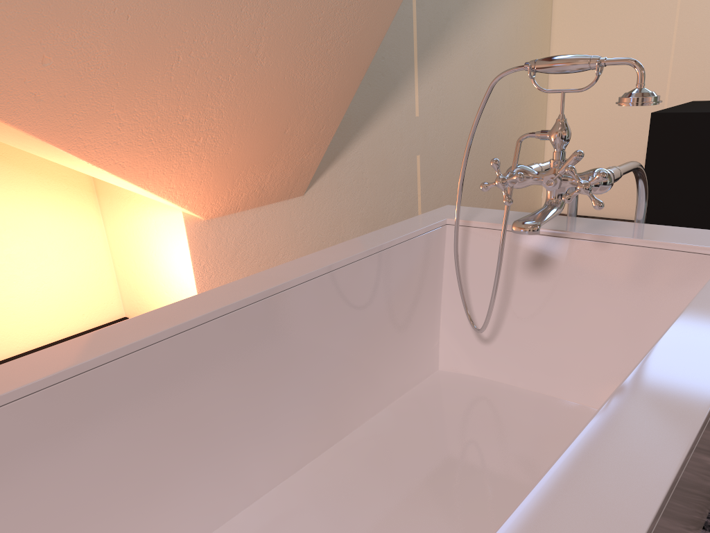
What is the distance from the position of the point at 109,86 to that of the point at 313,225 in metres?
1.24

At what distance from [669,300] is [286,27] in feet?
3.95

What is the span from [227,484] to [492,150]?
3.07 meters

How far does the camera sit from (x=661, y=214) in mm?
2907

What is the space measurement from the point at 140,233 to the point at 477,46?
2.14 m

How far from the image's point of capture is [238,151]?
1.98 meters

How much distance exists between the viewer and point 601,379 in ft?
4.40

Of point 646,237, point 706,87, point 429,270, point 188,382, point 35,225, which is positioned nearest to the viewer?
point 188,382

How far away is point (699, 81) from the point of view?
11.8 feet

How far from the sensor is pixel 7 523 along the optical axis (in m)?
0.81

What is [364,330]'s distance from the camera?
1.34 m

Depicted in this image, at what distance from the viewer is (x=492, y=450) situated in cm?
122

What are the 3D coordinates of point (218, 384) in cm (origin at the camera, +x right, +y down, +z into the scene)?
(-23, 16, 104)

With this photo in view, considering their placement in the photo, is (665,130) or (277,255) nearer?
(277,255)

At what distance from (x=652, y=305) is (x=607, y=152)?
10.2ft

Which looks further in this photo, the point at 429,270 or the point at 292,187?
the point at 292,187

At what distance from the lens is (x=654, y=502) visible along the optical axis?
52cm

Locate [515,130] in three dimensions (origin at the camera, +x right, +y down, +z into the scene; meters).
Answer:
(1.02, -1.02, 3.89)

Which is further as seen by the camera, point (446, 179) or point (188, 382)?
point (446, 179)

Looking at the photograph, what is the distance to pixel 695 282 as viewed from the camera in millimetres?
1209

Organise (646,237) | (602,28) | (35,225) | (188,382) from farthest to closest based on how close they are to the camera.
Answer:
1. (602,28)
2. (35,225)
3. (646,237)
4. (188,382)

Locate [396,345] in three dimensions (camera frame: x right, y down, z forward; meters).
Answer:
(0.10, 0.13, 1.44)

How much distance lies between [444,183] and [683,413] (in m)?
2.81
